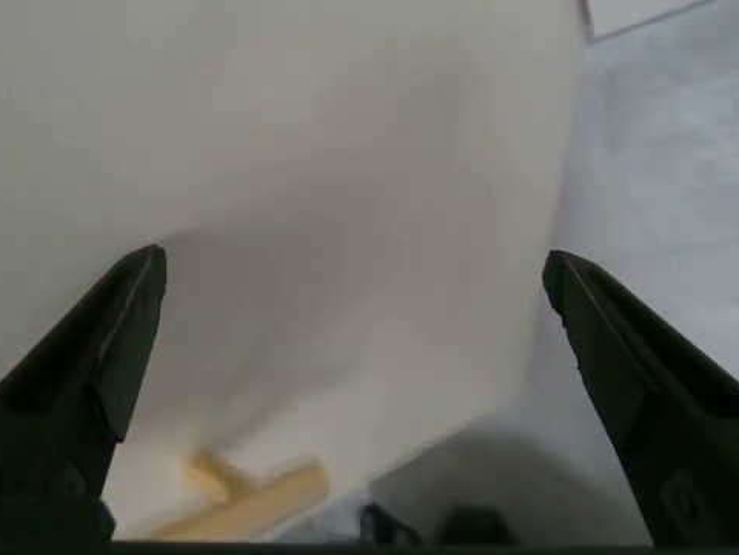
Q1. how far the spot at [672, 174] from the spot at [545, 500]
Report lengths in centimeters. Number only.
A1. 40.8

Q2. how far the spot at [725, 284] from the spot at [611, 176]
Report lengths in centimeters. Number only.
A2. 16.7

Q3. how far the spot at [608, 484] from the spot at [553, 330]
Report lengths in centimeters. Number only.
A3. 18.3

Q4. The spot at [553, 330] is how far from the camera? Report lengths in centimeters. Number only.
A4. 64.8

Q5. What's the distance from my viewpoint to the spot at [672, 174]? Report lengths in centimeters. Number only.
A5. 60.8

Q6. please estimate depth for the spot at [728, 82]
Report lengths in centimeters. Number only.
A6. 59.3

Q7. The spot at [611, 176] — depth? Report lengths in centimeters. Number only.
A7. 63.7

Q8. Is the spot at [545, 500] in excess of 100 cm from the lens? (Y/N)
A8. N

